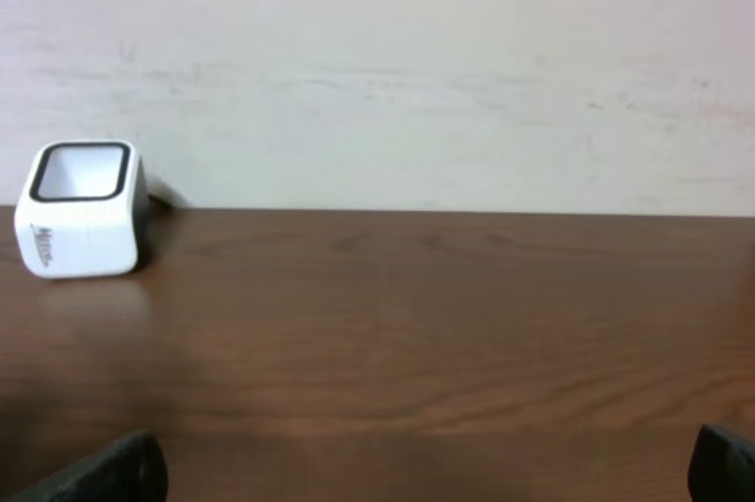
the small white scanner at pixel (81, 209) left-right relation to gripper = left
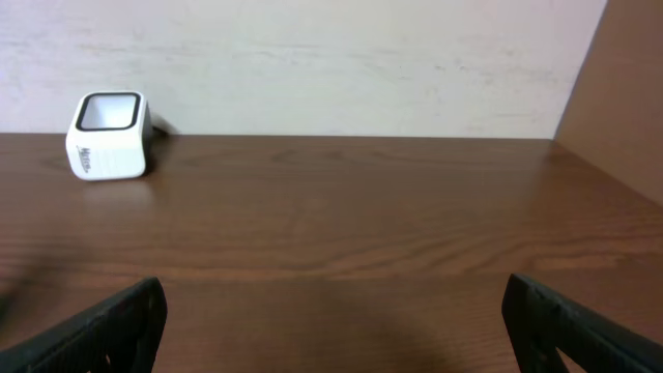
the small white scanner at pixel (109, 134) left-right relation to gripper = left
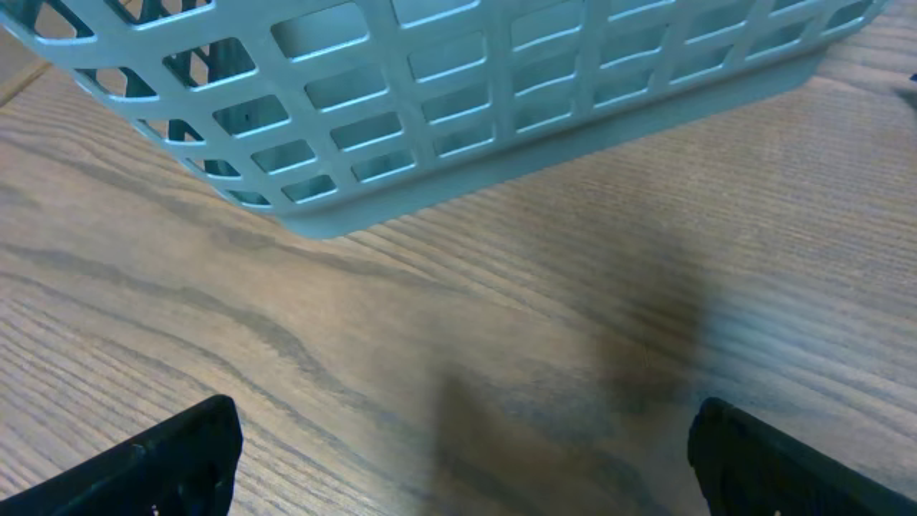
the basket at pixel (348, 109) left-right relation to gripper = left
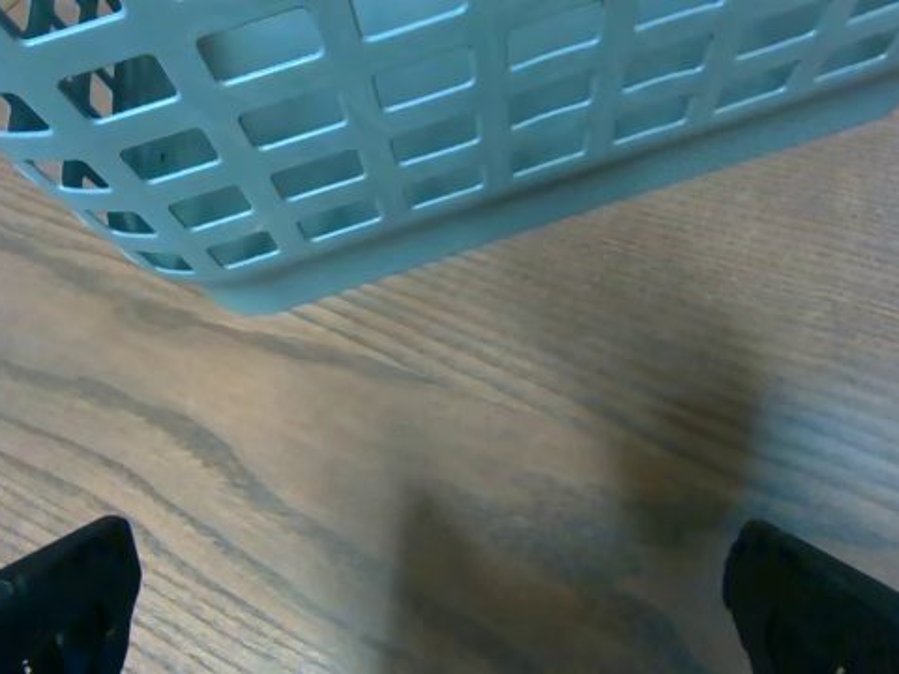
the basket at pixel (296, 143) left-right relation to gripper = left
